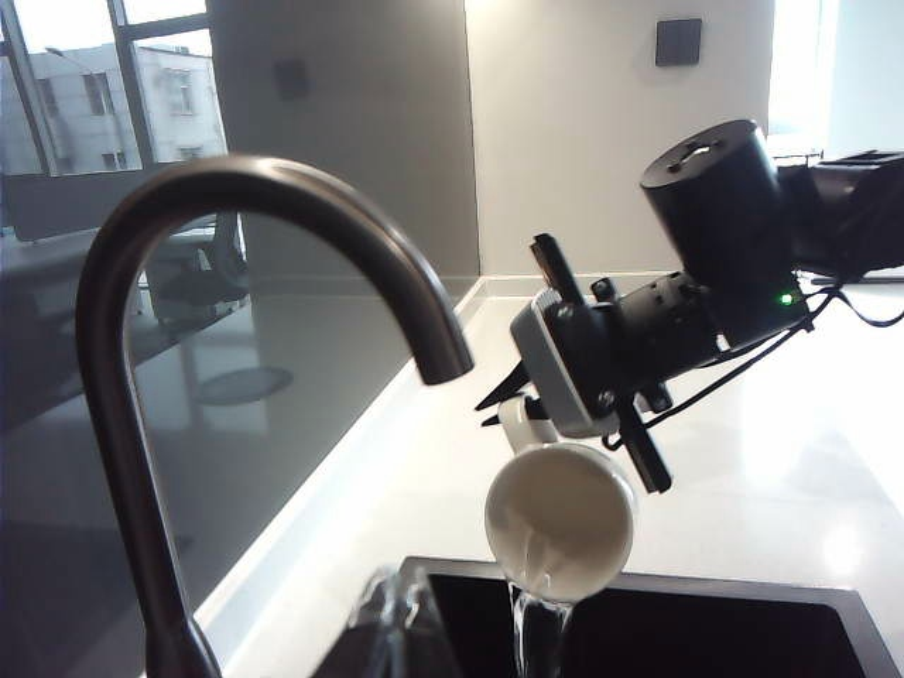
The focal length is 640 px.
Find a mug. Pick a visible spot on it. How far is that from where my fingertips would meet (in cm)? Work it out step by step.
Where the fingertips would meet: at (401, 597), depth ≈ 9.5 cm
Mug: at (560, 502), depth ≈ 39.6 cm
Forward = object depth - fingertip depth = 39.6 - 9.5 = 30.1 cm
Right of the fingertips ≈ 6.9 cm
Down from the fingertips ≈ 6.2 cm
Distance = √(forward² + right² + down²) = √(30.1² + 6.9² + 6.2²) = 31.5 cm
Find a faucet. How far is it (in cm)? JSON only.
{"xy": [293, 191], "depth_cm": 26.2}
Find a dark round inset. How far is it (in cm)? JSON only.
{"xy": [249, 384], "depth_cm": 61.5}
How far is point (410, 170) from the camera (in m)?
1.08
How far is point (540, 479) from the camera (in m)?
0.40
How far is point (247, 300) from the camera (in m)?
0.62
